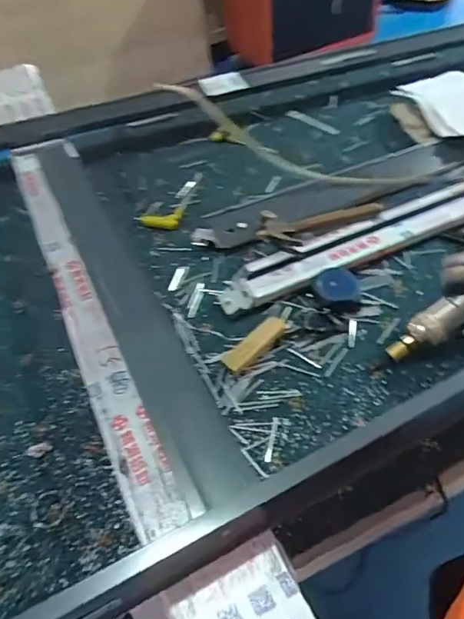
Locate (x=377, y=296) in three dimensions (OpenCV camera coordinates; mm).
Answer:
(211, -19, 688)

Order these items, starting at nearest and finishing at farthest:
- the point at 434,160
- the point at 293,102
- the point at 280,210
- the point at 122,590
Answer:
the point at 122,590, the point at 280,210, the point at 434,160, the point at 293,102

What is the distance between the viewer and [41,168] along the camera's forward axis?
2.699 feet

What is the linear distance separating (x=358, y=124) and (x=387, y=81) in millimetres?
183

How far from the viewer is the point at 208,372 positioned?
62.4 centimetres

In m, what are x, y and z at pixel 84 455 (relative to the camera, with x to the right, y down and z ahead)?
(-0.170, 0.169, 0.566)

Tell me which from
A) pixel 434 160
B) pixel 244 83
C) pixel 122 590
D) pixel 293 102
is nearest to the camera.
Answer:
pixel 122 590

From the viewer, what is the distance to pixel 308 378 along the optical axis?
610mm

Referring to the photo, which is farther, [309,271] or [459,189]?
[459,189]

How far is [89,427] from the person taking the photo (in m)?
0.585

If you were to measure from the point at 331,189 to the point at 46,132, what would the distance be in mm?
505

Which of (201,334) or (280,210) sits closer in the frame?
(201,334)

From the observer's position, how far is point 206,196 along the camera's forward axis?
2.792ft

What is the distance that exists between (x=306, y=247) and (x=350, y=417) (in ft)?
0.882

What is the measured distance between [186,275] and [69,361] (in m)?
0.208

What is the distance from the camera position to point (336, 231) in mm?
734

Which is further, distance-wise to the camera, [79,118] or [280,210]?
[79,118]

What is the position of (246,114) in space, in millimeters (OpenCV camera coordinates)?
(32, -427, 1055)

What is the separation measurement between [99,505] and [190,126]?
759 mm

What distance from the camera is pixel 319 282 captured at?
0.655m

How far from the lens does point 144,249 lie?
782 mm

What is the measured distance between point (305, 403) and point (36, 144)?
0.652 metres

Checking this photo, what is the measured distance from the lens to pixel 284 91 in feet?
3.394
